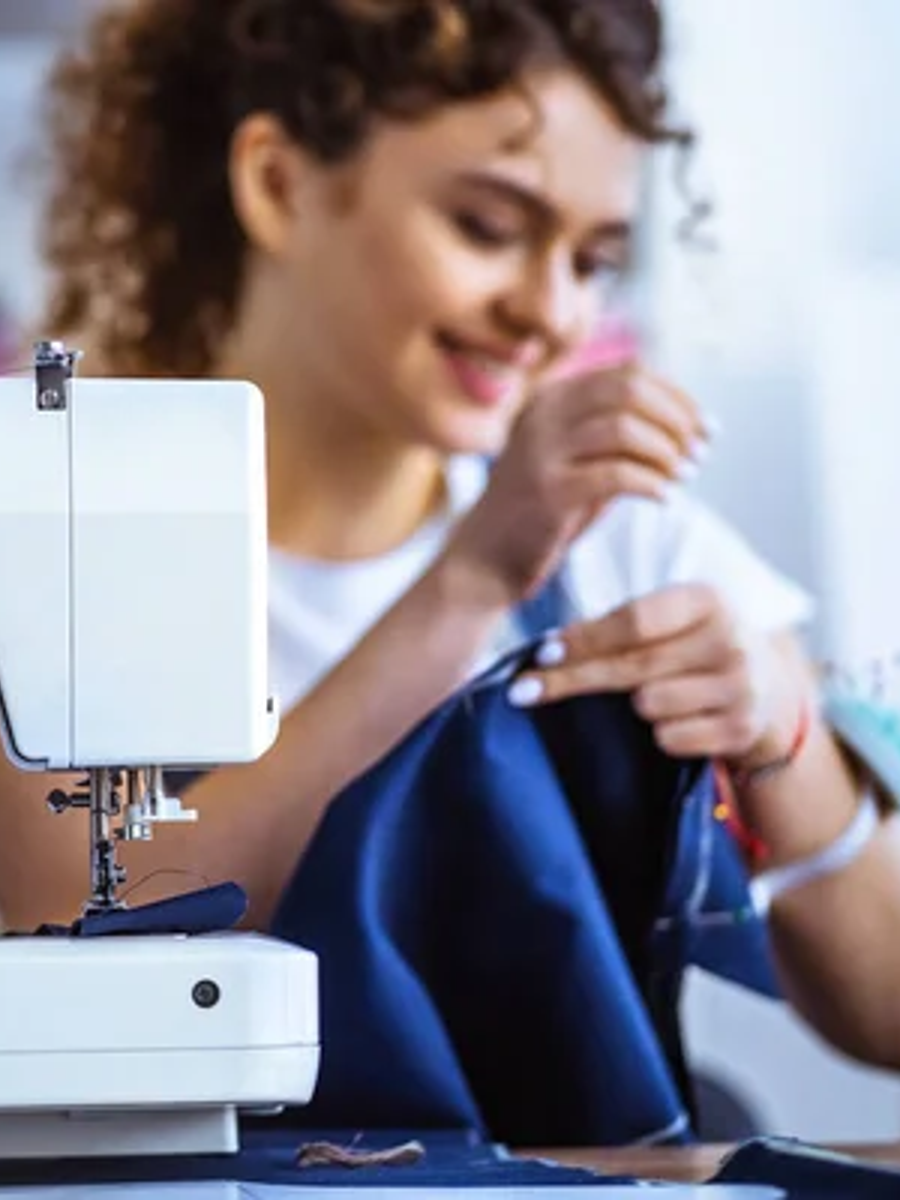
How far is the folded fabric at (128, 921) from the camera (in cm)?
138.9
